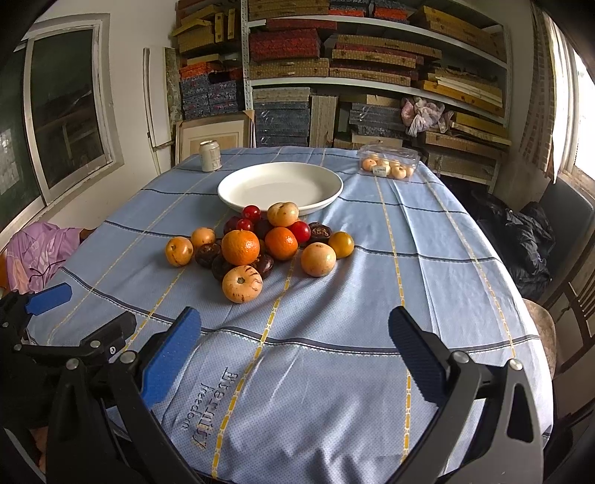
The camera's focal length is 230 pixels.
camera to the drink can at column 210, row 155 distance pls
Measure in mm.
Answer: 604
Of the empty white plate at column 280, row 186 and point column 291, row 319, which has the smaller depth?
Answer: point column 291, row 319
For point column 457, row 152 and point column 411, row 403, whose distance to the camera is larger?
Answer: point column 457, row 152
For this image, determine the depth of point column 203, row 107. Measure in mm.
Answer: 1459
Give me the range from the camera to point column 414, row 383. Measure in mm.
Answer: 170
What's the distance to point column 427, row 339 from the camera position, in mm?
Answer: 74
